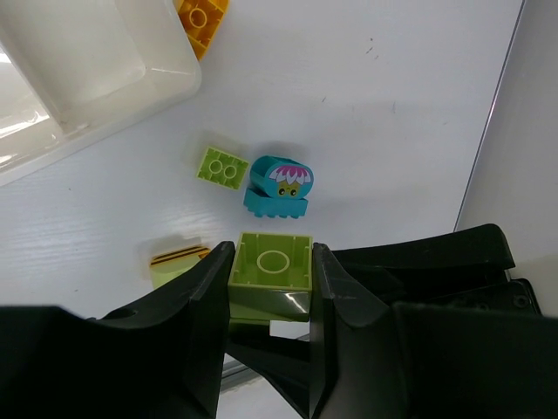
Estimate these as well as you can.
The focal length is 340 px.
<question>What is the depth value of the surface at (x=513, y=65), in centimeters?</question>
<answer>58.0</answer>
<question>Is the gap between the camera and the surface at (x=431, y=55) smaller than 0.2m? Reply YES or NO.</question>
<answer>NO.</answer>
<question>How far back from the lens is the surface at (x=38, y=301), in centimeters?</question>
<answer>30.3</answer>
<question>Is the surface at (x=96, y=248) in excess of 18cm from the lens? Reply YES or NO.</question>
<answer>YES.</answer>
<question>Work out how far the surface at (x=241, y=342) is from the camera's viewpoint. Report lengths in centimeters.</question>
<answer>13.7</answer>
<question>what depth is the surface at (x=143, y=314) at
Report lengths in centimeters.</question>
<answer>7.1</answer>
